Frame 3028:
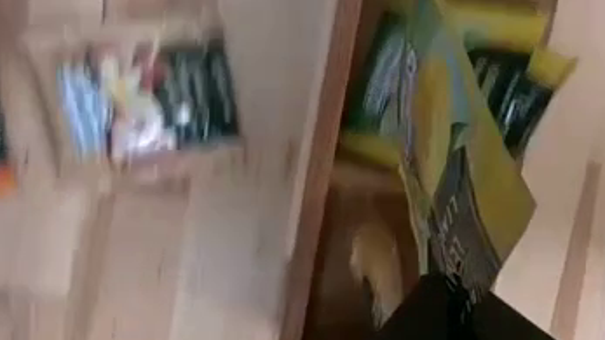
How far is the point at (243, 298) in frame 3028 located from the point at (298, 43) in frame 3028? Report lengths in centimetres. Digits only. 11.6
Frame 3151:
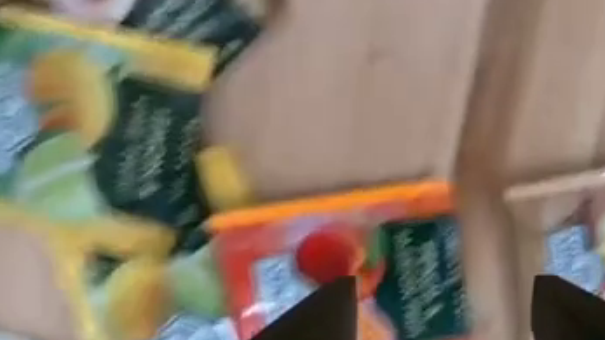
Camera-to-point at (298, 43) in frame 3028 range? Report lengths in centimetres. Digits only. 24.9
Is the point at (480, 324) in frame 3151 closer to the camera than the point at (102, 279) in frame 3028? Yes
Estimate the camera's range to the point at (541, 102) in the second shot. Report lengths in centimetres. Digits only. 16.7
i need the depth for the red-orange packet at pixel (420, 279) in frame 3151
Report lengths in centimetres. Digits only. 17.5
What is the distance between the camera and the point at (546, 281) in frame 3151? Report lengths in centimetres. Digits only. 9.4
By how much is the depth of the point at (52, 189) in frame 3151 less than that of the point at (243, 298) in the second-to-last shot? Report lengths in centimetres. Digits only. 7.6
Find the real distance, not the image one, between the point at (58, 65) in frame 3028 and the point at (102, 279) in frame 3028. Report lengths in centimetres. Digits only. 9.1
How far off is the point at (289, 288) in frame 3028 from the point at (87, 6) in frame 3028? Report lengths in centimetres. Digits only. 14.4
